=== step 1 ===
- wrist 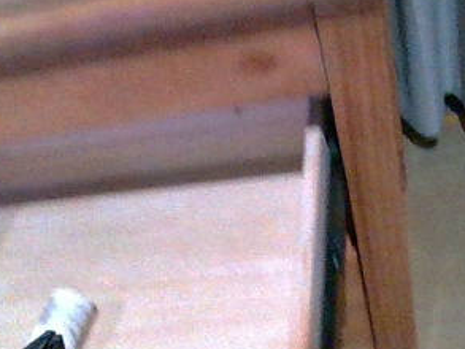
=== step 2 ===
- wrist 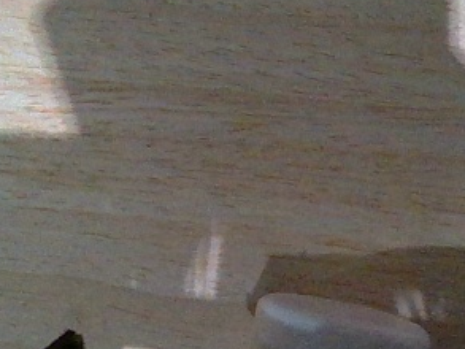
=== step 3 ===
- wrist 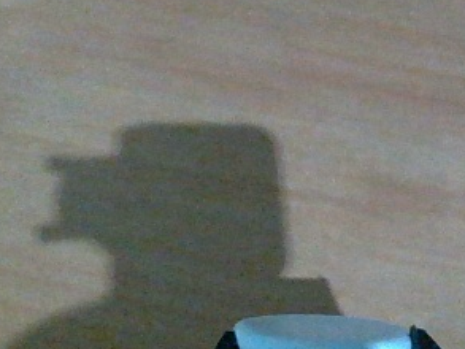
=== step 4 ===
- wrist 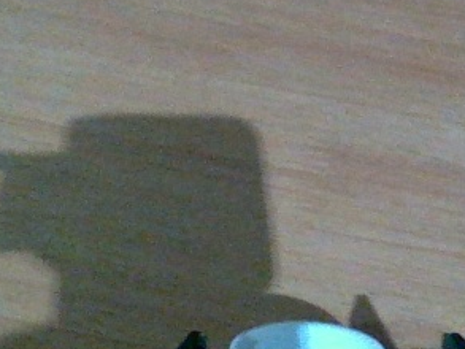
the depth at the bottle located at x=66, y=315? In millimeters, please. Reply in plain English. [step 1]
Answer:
439 mm, roughly.
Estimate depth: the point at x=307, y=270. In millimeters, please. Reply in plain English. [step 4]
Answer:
Maybe 136 mm.
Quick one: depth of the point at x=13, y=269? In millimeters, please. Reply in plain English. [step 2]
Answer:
The depth is 136 mm.
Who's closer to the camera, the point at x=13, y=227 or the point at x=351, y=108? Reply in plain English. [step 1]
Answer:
Looks like the point at x=351, y=108.
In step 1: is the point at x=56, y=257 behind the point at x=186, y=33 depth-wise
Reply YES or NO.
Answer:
YES.
